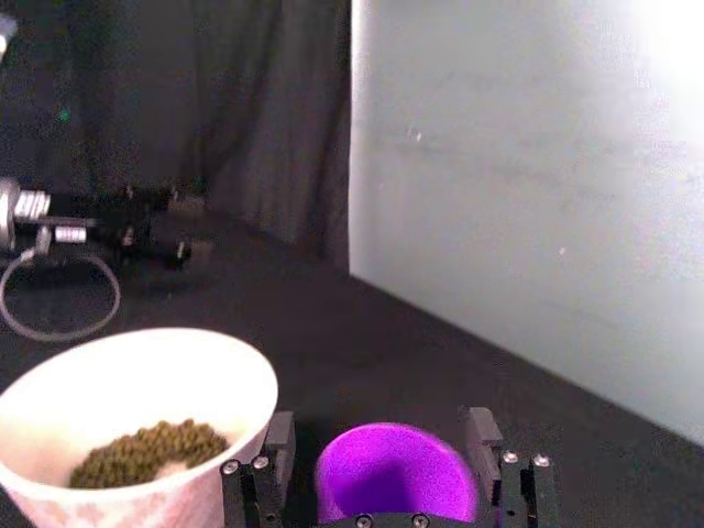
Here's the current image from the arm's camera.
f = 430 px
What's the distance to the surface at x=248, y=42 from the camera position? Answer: 81.9 cm
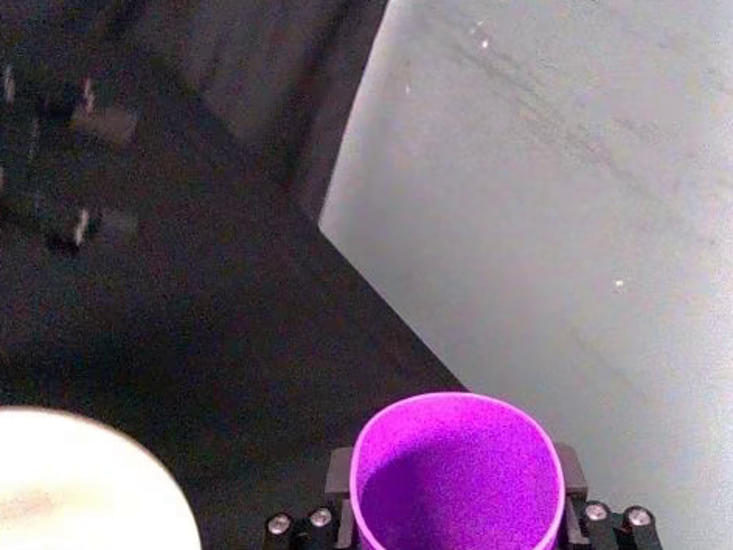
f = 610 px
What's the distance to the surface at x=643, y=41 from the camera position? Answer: 62.5 cm
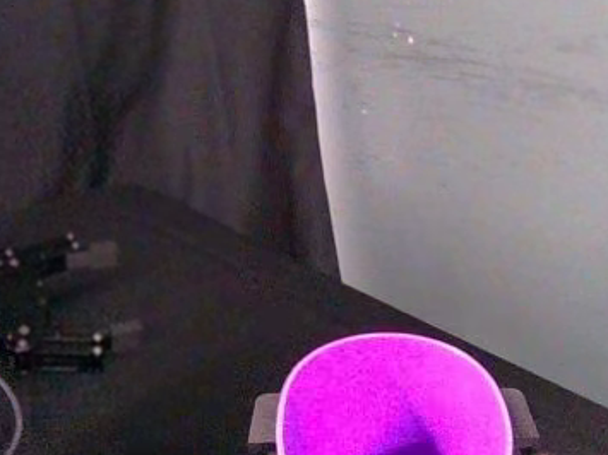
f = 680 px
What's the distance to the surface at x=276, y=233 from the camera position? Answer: 101.2 cm
